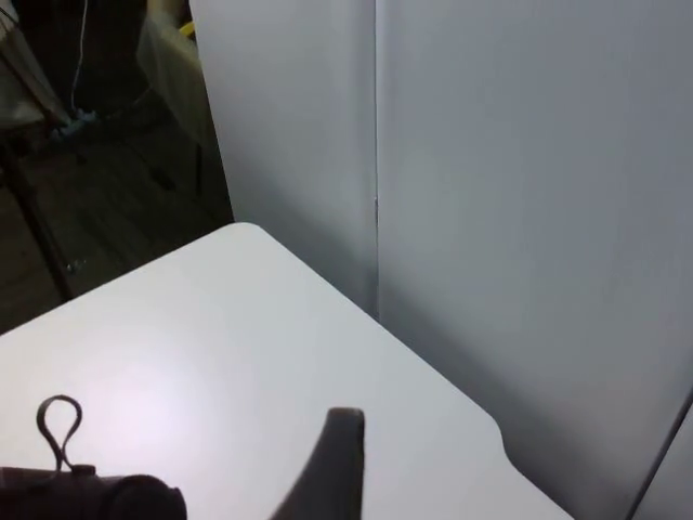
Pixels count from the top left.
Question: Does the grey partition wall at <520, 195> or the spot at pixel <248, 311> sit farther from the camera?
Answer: the spot at pixel <248, 311>

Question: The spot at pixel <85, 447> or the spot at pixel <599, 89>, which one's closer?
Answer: the spot at pixel <599, 89>

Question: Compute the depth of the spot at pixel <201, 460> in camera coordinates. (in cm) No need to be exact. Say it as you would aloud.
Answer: sixty-seven centimetres

